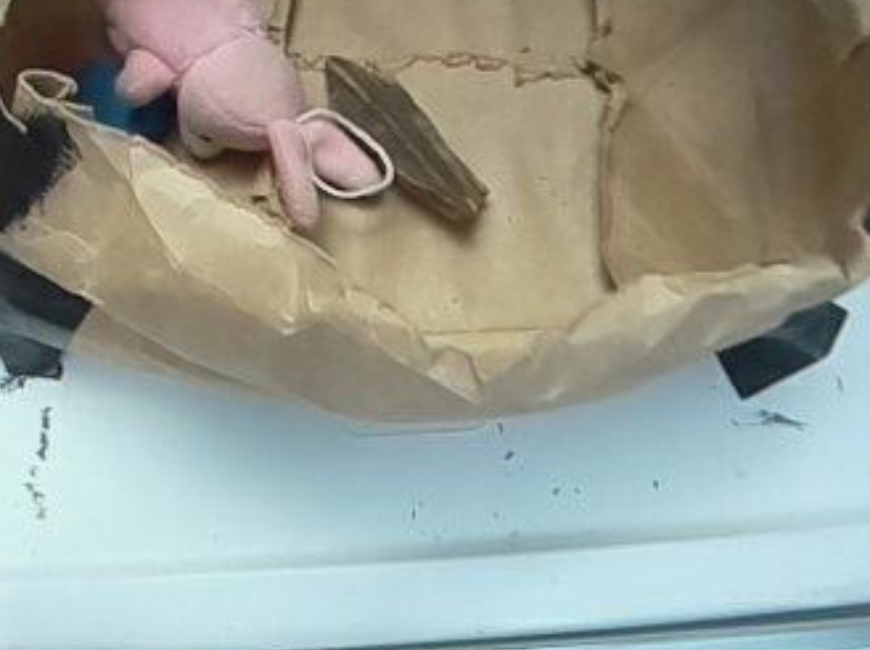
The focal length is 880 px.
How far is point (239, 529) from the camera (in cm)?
28.3
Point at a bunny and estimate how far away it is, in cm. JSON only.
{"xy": [226, 72], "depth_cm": 25.2}
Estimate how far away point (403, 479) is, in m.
0.282
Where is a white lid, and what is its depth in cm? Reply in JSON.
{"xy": [405, 511], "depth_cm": 28.1}
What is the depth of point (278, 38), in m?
0.286
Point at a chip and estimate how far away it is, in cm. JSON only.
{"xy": [411, 141], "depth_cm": 27.3}
